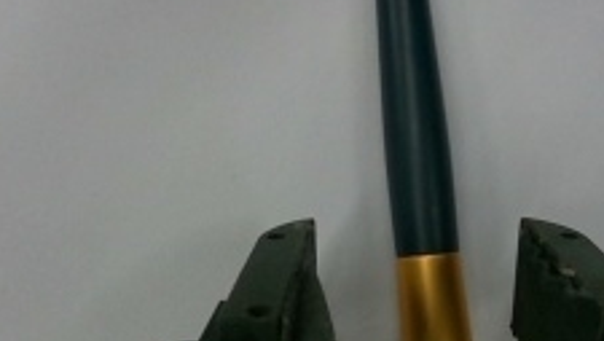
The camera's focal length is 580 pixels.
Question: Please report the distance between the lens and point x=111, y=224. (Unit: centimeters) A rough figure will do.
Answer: 13 centimeters.

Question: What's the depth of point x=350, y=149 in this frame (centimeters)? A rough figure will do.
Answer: 13 centimeters.

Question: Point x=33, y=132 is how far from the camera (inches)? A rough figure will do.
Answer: 5 inches.

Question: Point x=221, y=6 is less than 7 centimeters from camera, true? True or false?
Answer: False.

